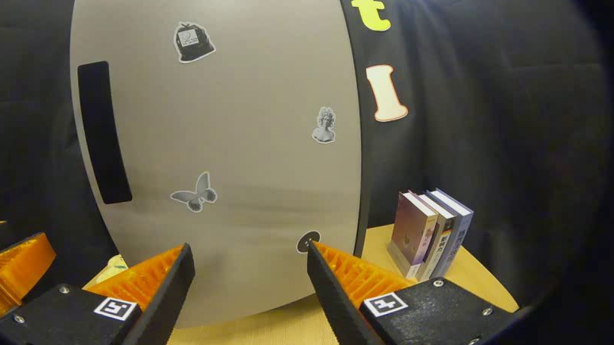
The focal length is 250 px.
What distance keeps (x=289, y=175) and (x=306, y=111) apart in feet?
0.308

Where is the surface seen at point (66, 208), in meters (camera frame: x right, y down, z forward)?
(-0.914, 0.219, 0.594)

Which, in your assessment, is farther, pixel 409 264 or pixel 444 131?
pixel 444 131

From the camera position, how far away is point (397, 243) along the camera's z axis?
67.2 centimetres

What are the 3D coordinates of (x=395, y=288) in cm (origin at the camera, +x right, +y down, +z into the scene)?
(4.4, 6.1, 9.5)

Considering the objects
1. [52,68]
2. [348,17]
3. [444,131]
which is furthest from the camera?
[444,131]

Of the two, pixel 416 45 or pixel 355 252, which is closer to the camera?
pixel 355 252

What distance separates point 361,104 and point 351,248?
0.955 ft

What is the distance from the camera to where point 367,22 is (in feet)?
3.326

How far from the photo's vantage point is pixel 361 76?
0.334 meters

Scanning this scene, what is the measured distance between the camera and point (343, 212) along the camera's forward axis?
15.27 inches

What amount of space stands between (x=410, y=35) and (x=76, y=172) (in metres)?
1.736

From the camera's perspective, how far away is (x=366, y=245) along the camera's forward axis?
75.3 centimetres

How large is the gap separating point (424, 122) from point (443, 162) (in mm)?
232

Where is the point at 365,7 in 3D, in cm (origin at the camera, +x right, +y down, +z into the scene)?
(39.3, -97.1, 101.0)

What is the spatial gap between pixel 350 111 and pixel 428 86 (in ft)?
3.102

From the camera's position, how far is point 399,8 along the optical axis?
1019 millimetres

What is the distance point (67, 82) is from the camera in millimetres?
511

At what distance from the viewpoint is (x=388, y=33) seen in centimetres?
102.4

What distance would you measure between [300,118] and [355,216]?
0.220 meters

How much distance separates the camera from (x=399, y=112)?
1045 millimetres

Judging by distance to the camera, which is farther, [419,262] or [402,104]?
[402,104]

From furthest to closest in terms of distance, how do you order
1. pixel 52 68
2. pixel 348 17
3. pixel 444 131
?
pixel 444 131, pixel 52 68, pixel 348 17
